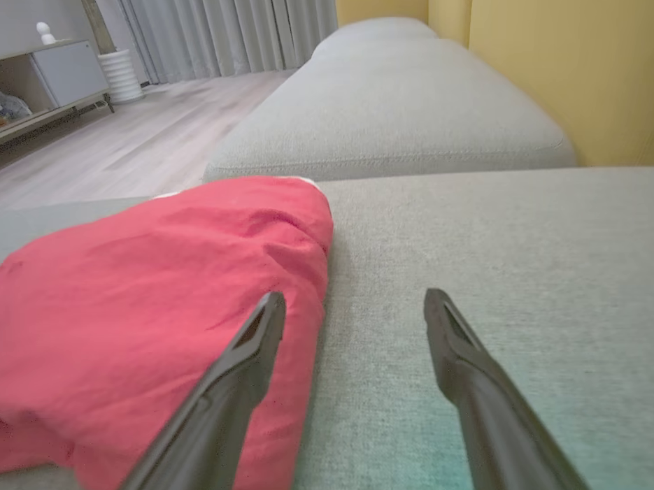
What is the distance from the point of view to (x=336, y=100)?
1.981 ft

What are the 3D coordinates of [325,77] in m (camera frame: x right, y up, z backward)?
(-0.002, 0.371, -0.796)

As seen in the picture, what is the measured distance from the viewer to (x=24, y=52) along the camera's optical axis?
6.741 ft

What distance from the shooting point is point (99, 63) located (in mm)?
2569

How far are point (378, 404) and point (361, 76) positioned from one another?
0.730 metres

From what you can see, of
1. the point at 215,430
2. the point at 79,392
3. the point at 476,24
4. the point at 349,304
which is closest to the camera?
the point at 215,430

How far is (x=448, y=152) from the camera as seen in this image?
18.12 inches

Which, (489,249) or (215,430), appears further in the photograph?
(489,249)

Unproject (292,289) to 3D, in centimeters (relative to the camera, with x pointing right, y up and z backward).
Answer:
(-1.4, -1.8, -14.1)

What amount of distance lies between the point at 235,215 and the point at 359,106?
463 millimetres

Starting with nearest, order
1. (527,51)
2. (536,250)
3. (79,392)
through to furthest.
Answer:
(79,392) → (536,250) → (527,51)

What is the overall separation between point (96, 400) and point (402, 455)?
102 mm

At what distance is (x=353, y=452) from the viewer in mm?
117

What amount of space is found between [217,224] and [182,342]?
59mm

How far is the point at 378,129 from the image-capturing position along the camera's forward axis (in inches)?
19.81

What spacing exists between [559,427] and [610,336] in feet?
0.185

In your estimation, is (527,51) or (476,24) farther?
(476,24)

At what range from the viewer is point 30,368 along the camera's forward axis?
118mm

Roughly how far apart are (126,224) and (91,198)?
58.45 inches

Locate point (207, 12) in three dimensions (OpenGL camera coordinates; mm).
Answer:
(-1047, 2038, -3224)

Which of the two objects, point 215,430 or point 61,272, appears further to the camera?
point 61,272

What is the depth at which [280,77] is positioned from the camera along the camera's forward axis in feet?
9.992

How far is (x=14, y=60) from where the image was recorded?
6.996ft
